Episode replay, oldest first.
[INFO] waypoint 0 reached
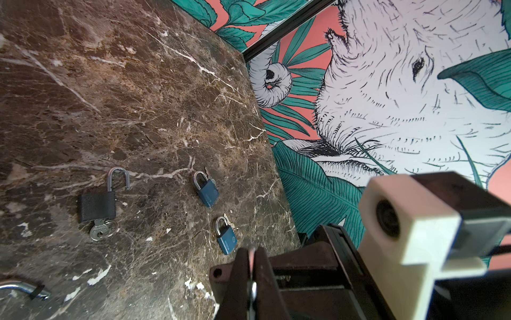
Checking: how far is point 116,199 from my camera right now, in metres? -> 0.223 meters
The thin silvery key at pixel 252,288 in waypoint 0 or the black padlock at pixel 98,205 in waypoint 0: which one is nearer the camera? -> The thin silvery key
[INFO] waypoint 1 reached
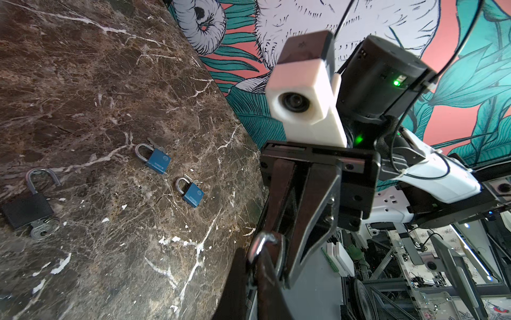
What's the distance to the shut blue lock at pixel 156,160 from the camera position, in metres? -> 0.335 meters
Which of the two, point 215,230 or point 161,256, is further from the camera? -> Point 215,230
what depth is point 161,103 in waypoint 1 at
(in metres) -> 0.416 meters
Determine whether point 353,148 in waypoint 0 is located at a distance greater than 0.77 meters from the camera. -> No
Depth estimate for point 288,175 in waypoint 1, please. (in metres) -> 0.144 meters
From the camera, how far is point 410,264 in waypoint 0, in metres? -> 0.081 meters
